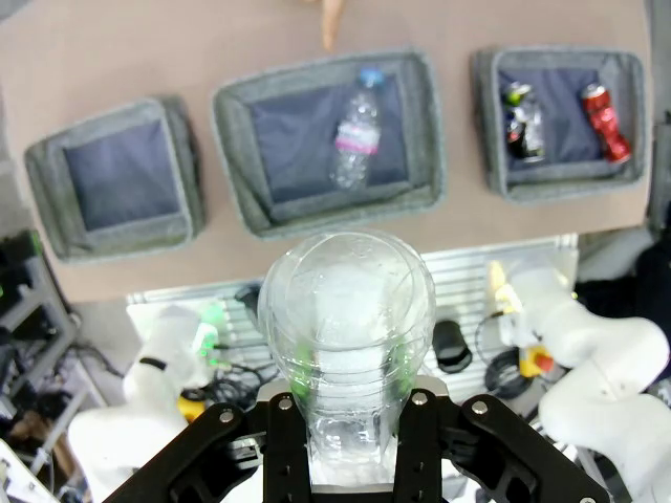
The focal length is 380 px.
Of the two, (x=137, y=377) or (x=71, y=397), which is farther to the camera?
(x=71, y=397)

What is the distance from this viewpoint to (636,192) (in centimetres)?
56.3

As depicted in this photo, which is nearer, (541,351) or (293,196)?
(293,196)

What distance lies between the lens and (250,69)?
49.7 centimetres

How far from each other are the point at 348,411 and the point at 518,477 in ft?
0.161

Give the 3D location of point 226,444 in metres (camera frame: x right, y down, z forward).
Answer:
(-0.029, 0.051, 0.095)

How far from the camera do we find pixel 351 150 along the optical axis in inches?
19.77

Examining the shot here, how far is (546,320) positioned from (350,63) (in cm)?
56.2

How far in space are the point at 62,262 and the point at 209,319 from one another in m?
0.368

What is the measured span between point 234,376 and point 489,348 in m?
0.639

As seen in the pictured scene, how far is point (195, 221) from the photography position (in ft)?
1.768

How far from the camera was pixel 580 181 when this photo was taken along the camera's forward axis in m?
0.522

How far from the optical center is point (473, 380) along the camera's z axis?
3.079 feet

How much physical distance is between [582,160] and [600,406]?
1.299 ft

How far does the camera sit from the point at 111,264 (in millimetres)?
632

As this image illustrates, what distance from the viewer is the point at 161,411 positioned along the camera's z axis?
0.571 metres

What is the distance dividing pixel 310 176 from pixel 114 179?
330 millimetres

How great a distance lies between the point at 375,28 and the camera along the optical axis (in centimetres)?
47.2

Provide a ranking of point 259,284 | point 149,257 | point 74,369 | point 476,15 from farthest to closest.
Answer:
point 74,369 > point 259,284 > point 149,257 > point 476,15

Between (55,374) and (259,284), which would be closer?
(259,284)

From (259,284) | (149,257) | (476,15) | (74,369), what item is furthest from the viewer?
(74,369)

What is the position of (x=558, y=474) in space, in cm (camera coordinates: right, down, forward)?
(5.4, 5.1, 7.1)

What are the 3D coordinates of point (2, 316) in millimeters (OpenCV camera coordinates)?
(-1449, 246, 1219)
